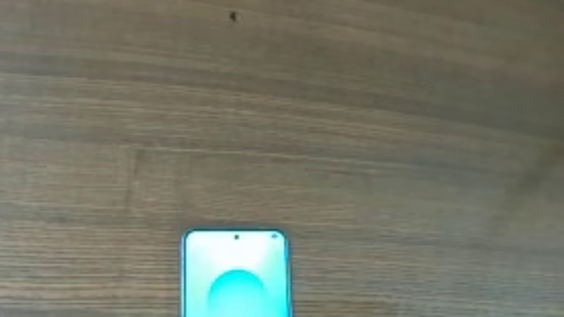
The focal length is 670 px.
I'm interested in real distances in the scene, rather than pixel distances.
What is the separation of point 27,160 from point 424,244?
10.89 inches

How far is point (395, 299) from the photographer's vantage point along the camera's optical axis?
1.534 ft

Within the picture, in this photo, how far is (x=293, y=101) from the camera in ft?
1.576

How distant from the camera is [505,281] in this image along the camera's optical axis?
0.500 meters

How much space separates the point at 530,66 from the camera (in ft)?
1.850

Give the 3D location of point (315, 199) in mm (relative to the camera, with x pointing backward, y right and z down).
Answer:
(-467, 24, 28)

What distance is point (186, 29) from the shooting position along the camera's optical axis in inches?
18.42

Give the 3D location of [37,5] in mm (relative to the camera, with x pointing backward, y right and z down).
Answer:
(-437, -160, -101)

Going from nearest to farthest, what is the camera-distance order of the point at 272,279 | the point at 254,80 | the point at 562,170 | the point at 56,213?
the point at 56,213, the point at 272,279, the point at 254,80, the point at 562,170

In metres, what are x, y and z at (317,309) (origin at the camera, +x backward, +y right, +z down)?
(-0.447, 0.024, 0.100)

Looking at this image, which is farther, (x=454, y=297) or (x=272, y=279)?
(x=454, y=297)

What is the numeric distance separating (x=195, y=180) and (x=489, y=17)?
29.9 centimetres

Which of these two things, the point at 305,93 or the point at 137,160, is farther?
the point at 305,93

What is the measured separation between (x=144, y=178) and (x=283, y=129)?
10.3 centimetres

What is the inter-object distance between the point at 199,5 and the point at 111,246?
181 mm

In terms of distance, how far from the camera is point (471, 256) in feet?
1.628

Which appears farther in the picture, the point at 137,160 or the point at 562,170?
the point at 562,170

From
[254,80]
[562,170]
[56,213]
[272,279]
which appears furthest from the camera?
[562,170]

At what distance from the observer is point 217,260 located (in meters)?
0.428

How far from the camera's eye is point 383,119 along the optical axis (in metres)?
0.501

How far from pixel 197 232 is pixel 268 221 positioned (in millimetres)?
50

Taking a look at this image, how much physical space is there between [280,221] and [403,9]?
8.22 inches

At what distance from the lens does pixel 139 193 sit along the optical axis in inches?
16.87
